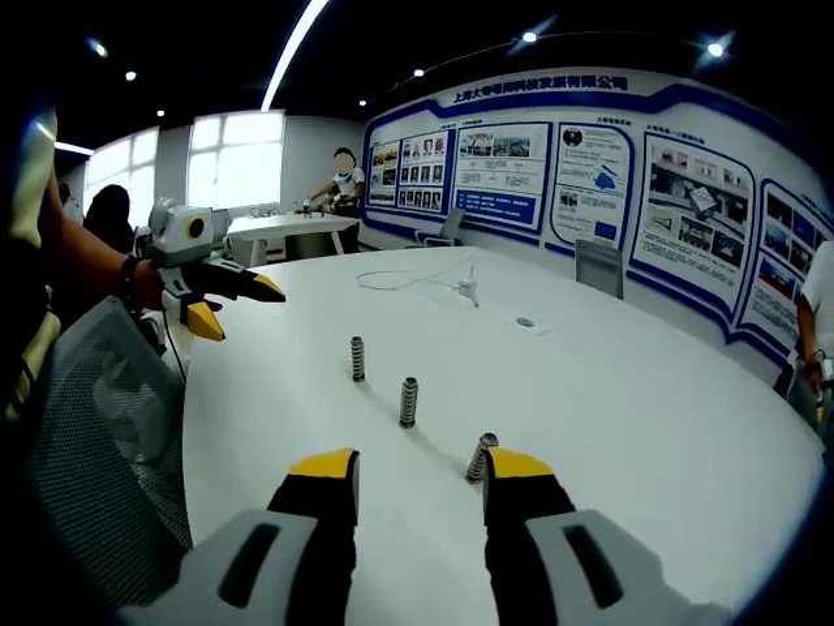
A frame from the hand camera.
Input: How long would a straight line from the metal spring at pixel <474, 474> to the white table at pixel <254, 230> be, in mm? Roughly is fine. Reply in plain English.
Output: About 2295 millimetres apart.
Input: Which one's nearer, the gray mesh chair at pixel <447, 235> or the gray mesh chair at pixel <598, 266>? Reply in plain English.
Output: Closer: the gray mesh chair at pixel <598, 266>
